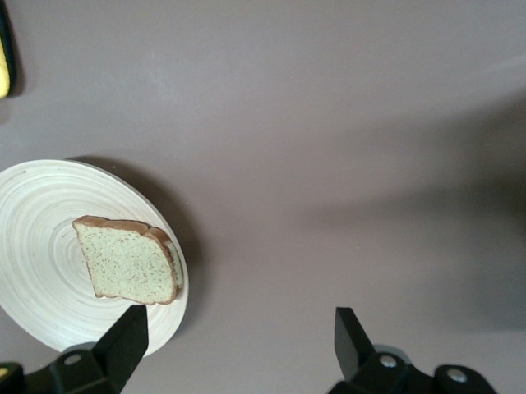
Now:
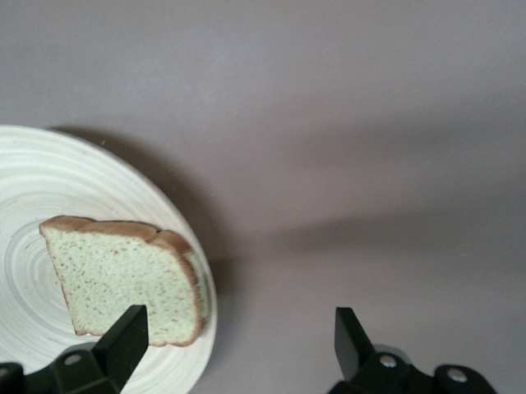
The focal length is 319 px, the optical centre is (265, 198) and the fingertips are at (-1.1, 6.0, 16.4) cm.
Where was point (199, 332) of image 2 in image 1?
[175, 295]
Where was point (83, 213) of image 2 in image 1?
[101, 214]
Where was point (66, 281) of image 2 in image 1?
[89, 259]
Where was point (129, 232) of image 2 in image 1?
[130, 228]
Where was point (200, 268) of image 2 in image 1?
[175, 252]
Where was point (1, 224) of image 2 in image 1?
[47, 220]
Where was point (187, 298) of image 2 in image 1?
[167, 271]
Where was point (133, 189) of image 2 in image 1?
[132, 200]
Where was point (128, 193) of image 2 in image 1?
[130, 202]
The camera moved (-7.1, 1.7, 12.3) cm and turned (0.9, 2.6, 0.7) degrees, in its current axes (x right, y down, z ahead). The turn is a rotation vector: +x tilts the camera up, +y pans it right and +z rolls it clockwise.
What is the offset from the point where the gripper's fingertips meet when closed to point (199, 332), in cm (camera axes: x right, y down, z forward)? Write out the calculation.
In image 1: (175, 295)
Lens distortion: small
Corrected for the turn = (175, 295) rotated by (-0.9, -2.6, -0.7) degrees = (160, 303)
Shift in x = 160 - 199 = -39 px
Pixels from centre = 160 - 265 = -105 px
Depth = (focal length × move right - pixels from centre × move ahead) / shift = (319 × (-7.1) - (-105) × 12.3) / (-39) = (-2264.9 - (-1291.5)) / (-39) = -973.4 / (-39) = 25.0 cm
Right of the camera = (x - centre x) × depth / focal length = (199 - 265) × 25.0 / 319 = -5.2 cm
Down from the camera = (y - centre y) × depth / focal length = (332 - 198) × 25.0 / 319 = 10.5 cm
From the fingertips = (right, down, depth) - fingertips = (-5.2, 10.5, 25.0) - (-1.1, 6.0, 16.4) = (-4.1, 4.5, 8.6) cm
If I closed now, would that point be between the fingertips? no
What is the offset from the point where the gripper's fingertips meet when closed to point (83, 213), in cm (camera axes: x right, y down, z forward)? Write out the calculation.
In image 1: (101, 214)
Lens distortion: small
Corrected for the turn = (101, 214) rotated by (-0.9, -2.6, -0.7) degrees = (82, 222)
Shift in y = 222 - 213 = 9 px, too small to triangulate
Estimated depth ≈ 27.3 cm
Right of the camera = (x - centre x) × depth / focal length = (83 - 265) × 27.3 / 319 = -15.6 cm
Down from the camera = (y - centre y) × depth / focal length = (213 - 198) × 27.3 / 319 = 1.3 cm
From the fingertips = (right, down, depth) - fingertips = (-15.6, 1.3, 27.3) - (-1.1, 6.0, 16.4) = (-14.5, -4.7, 10.9) cm
If I closed now, would that point be between the fingertips? no
